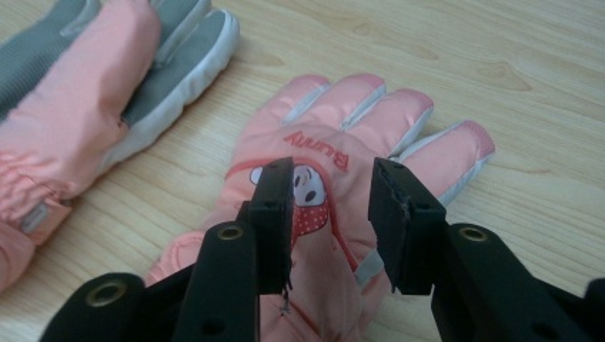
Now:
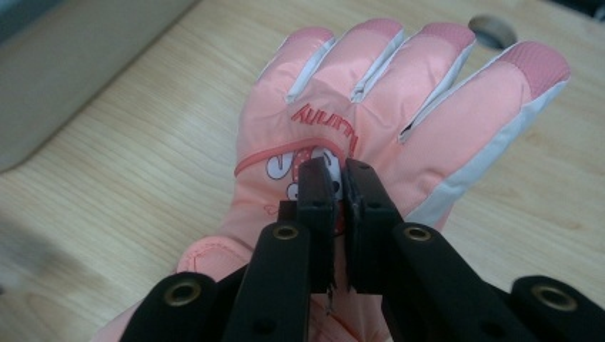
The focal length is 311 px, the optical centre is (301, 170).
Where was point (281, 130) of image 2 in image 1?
moved
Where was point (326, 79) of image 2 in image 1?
moved
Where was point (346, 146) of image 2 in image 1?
moved
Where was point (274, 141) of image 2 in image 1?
moved
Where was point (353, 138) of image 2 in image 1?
moved
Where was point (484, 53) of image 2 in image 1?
out of view
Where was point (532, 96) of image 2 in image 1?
moved
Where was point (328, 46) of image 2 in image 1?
moved
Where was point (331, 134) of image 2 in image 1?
moved
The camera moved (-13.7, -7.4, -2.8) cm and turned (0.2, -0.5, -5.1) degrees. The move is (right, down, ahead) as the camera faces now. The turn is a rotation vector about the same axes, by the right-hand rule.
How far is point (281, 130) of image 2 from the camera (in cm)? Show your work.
Same point in image 1: it moved, so can't triangulate
Depth ≈ 12.8 cm
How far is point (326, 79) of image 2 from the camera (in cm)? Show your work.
Same point in image 1: it moved, so can't triangulate
Depth ≈ 13.2 cm
